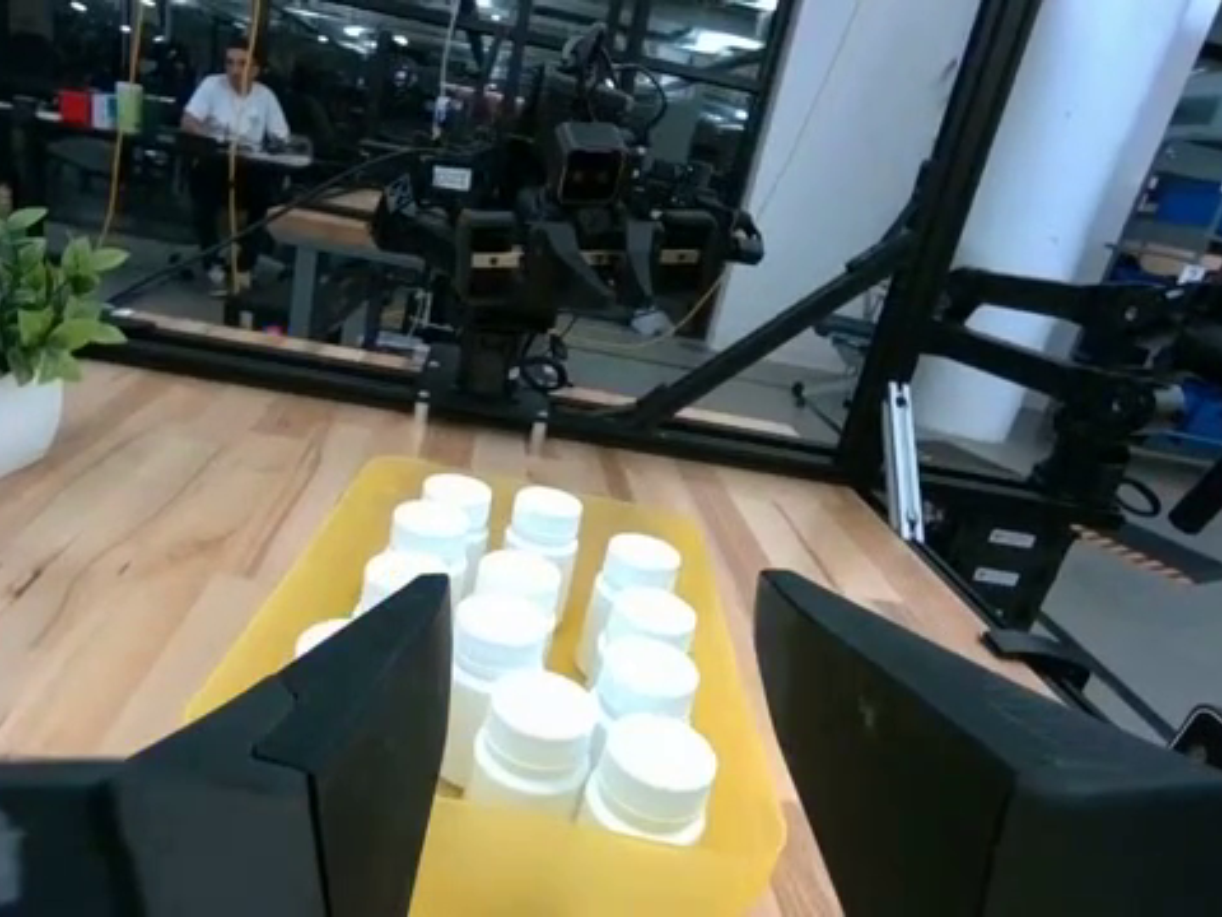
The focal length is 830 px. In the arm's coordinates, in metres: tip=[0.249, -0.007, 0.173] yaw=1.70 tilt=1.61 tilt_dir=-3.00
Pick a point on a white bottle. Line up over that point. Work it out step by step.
White bottle: at (647, 788)
Where the gripper would land: below the picture
Gap right in the picture: about 0.043 m
Gap up in the picture: about 0.108 m
Picture right, in the arm's axes = (cos(yaw), sin(yaw)) = (cos(1.70), sin(1.70)) = (-0.129, 0.992)
Picture up, in the arm's axes = (-sin(yaw), cos(yaw)) = (-0.992, -0.129)
Move = gap right * picture right + gap up * picture up = 0.043 * (-0.129, 0.992) + 0.108 * (-0.992, -0.129) = (-0.113, 0.029) m
Target = tip + move = (0.249, -0.007) + (-0.113, 0.029) = (0.136, 0.022) m
Length of the move = sqrt((-0.113)^2 + 0.029^2) = 0.117 m
Lined up to begin with (within 0.02 m)? 0.117 >= 0.02, so no
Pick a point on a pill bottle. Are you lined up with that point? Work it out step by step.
Pill bottle: at (546, 518)
Where the gripper would land: below the picture
Gap right in the picture: about 0.011 m
Gap up in the picture: about 0.295 m
Picture right, in the arm's axes = (cos(yaw), sin(yaw)) = (cos(1.70), sin(1.70)) = (-0.129, 0.992)
Picture up, in the arm's axes = (-sin(yaw), cos(yaw)) = (-0.992, -0.129)
Move = gap right * picture right + gap up * picture up = 0.011 * (-0.129, 0.992) + 0.295 * (-0.992, -0.129) = (-0.294, -0.027) m
Target = tip + move = (0.249, -0.007) + (-0.294, -0.027) = (-0.045, -0.034) m
Length of the move = sqrt((-0.294)^2 + (-0.027)^2) = 0.295 m
Lined up (within 0.02 m)? 0.295 >= 0.02, so no
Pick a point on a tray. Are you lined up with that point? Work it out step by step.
Tray: at (512, 862)
Where the gripper would land: below the picture
Gap right in the picture: about 0.006 m
Gap up in the picture: about 0.087 m
Picture right, in the arm's axes = (cos(yaw), sin(yaw)) = (cos(1.70), sin(1.70)) = (-0.129, 0.992)
Picture up, in the arm's axes = (-sin(yaw), cos(yaw)) = (-0.992, -0.129)
Move = gap right * picture right + gap up * picture up = 0.006 * (-0.129, 0.992) + 0.087 * (-0.992, -0.129) = (-0.087, -0.005) m
Target = tip + move = (0.249, -0.007) + (-0.087, -0.005) = (0.162, -0.012) m
Length of the move = sqrt((-0.087)^2 + (-0.005)^2) = 0.087 m
Lined up (within 0.02 m)? 0.087 >= 0.02, so no
